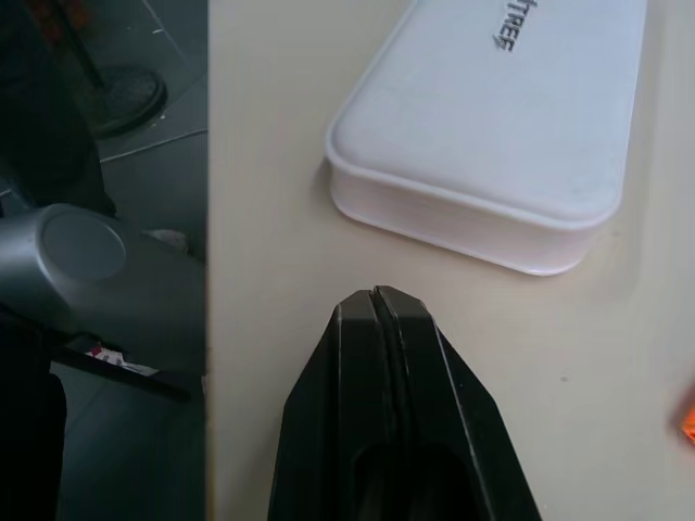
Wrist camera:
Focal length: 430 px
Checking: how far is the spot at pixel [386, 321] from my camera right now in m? 0.073
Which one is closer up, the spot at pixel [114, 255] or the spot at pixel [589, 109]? spot at pixel [589, 109]
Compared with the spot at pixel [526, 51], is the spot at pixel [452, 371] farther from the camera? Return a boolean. False
